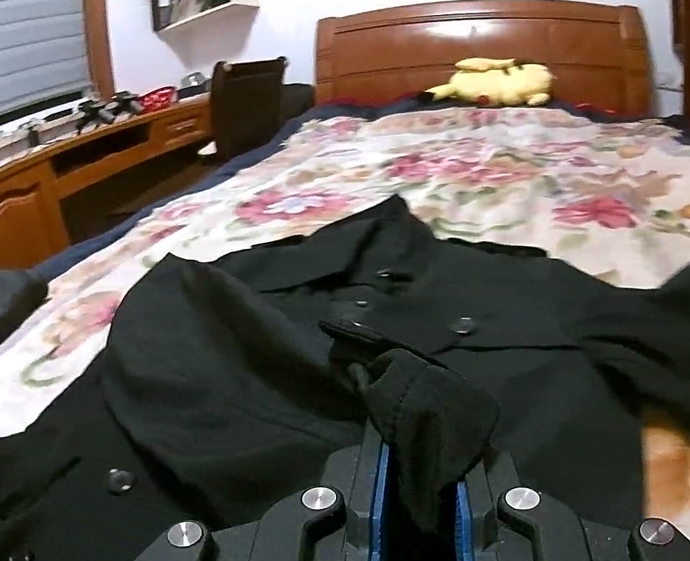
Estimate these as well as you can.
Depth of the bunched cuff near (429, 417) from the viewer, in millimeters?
97
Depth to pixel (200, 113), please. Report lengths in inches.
73.0
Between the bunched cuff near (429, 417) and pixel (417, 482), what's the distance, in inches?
0.6
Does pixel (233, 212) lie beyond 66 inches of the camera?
no
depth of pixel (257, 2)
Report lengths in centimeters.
193.2
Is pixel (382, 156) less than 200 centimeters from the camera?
yes
